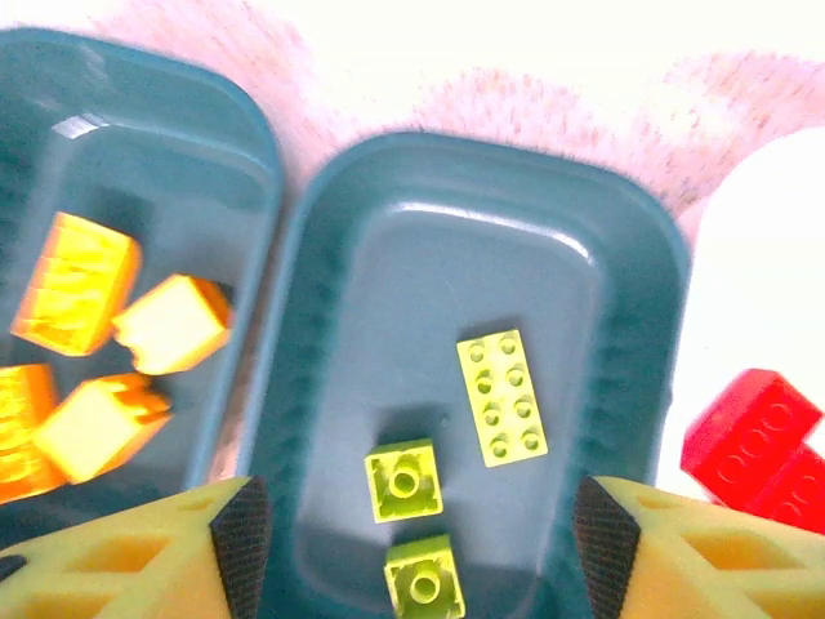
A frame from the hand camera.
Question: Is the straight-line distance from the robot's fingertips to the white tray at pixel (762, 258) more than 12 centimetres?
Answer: yes

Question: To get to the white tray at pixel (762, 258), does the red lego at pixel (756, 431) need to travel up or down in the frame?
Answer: up

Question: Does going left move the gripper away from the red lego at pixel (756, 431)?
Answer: yes

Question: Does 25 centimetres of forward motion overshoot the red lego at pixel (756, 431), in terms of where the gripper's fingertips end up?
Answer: yes

